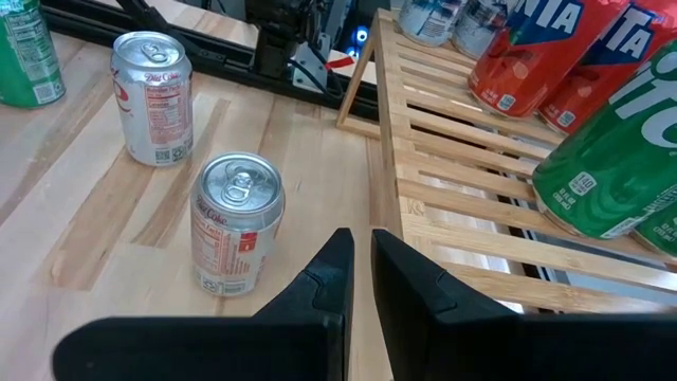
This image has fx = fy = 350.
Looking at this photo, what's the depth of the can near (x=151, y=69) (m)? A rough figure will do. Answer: Roughly 0.28 m.
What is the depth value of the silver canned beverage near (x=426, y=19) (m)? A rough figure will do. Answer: 0.33 m or so.
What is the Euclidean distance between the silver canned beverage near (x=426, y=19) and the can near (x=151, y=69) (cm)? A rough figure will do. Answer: Around 26 cm.
